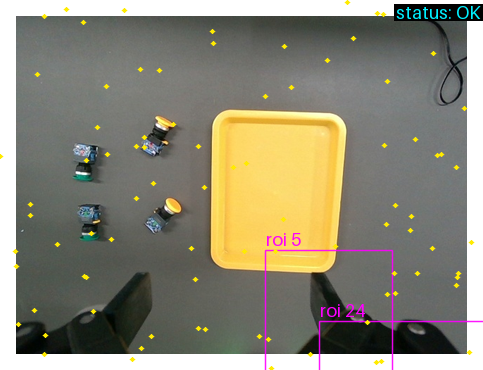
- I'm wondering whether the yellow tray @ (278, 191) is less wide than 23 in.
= yes
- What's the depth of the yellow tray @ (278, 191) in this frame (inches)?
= 23.0
